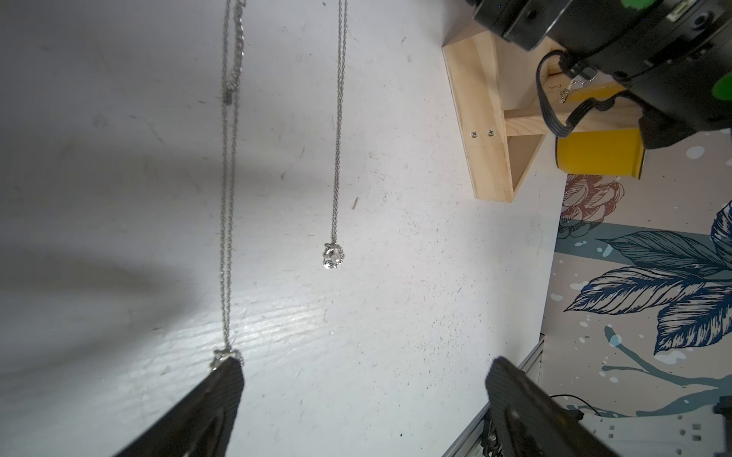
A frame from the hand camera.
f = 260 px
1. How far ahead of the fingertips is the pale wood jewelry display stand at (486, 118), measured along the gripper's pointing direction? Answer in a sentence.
The forward offset of the pale wood jewelry display stand at (486, 118) from the gripper's fingertips along the approach axis is 17.1 centimetres.
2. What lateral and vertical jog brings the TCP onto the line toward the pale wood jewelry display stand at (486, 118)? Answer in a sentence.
Before approaching the pale wood jewelry display stand at (486, 118), the arm must first move 10.4 centimetres to the right and 6.4 centimetres up.
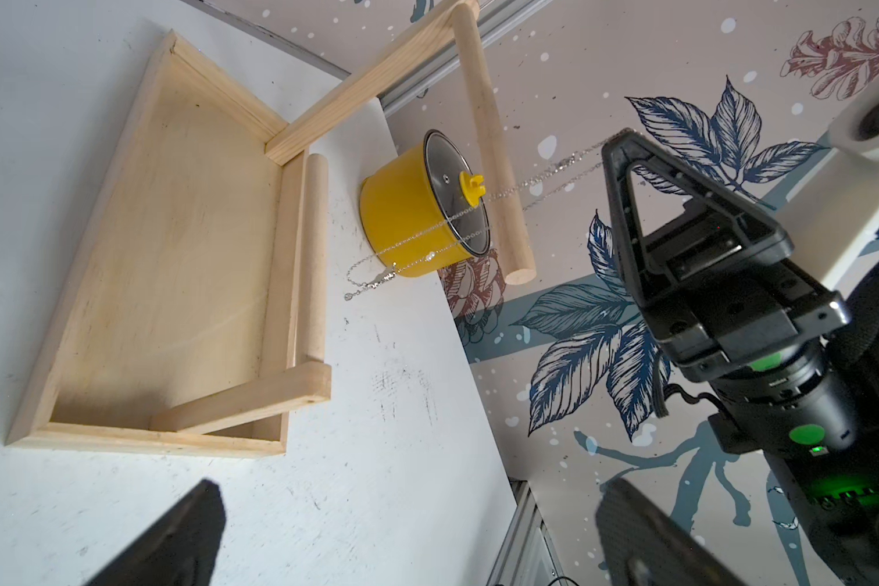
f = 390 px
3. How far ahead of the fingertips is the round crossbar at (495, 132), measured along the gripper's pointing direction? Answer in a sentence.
The forward offset of the round crossbar at (495, 132) from the gripper's fingertips along the approach axis is 19.2 centimetres.
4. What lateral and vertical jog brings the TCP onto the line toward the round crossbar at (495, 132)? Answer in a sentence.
Before approaching the round crossbar at (495, 132), the arm must first move 5.3 centimetres to the right and 5.1 centimetres up.
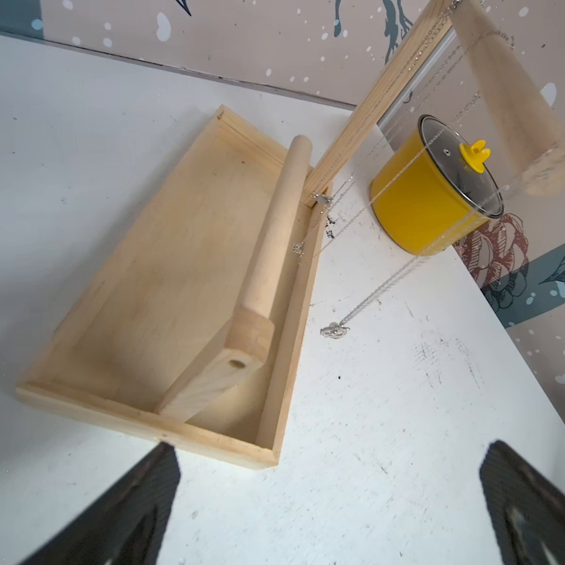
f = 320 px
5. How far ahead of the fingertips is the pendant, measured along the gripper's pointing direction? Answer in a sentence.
The forward offset of the pendant from the gripper's fingertips along the approach axis is 21.6 centimetres.
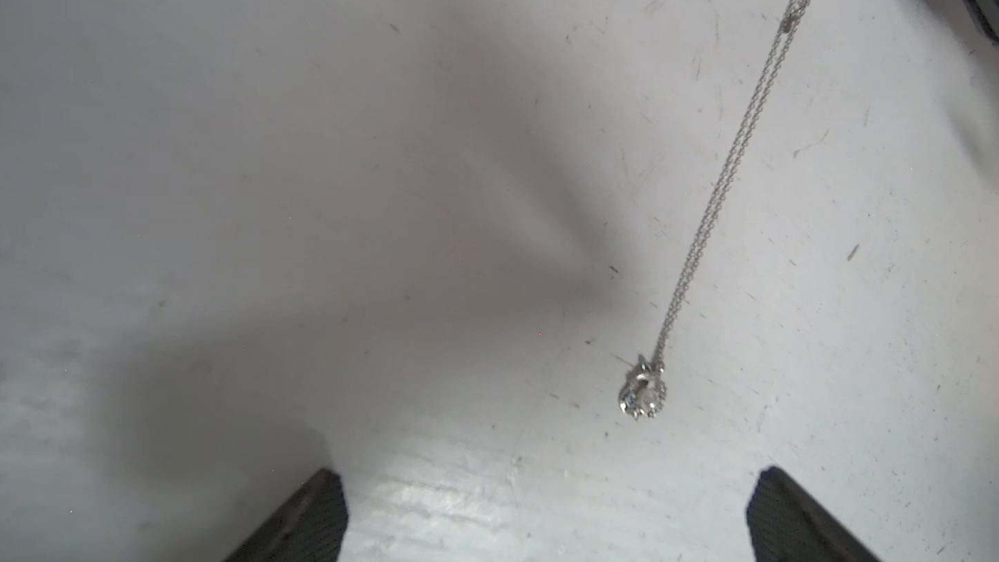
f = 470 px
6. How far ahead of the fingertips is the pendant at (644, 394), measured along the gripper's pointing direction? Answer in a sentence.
The forward offset of the pendant at (644, 394) from the gripper's fingertips along the approach axis is 3.7 centimetres.
